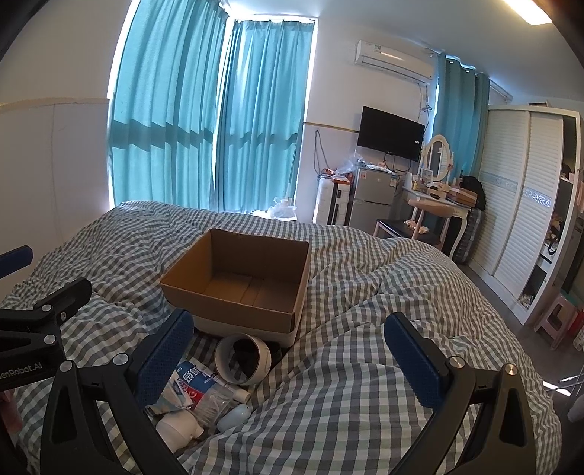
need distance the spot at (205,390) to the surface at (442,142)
Just about 2.82 m.
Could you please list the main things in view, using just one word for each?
Bed, box, curtains, screen, fridge, mirror, table, wardrobe, stool, gripper
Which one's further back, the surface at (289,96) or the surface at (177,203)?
It's the surface at (289,96).
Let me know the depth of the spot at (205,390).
That's 0.21 m.
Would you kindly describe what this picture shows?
A bedroom is seen from behind black gripper parts, with an open box and several small items on a large bed, and curtains, a dark screen, an air conditioner and a wardrobe in the background.
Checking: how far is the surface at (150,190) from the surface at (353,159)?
Roughly 1.79 m.
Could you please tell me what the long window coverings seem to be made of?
They seem to be made of fabric.
